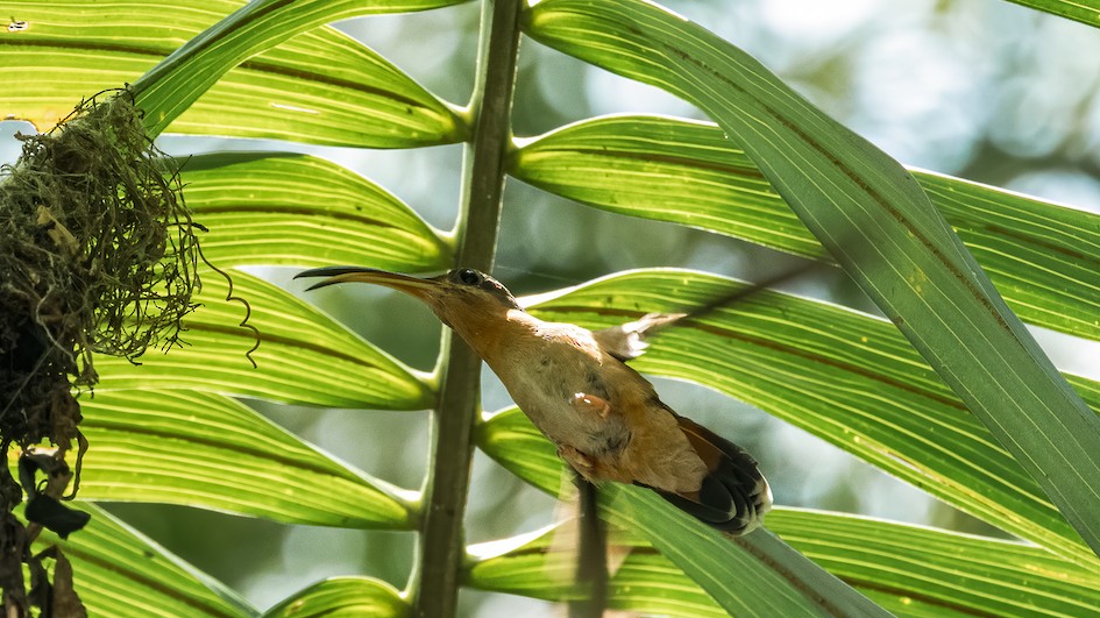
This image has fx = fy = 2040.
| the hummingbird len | 12.6 cm |
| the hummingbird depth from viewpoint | 49.9 cm |
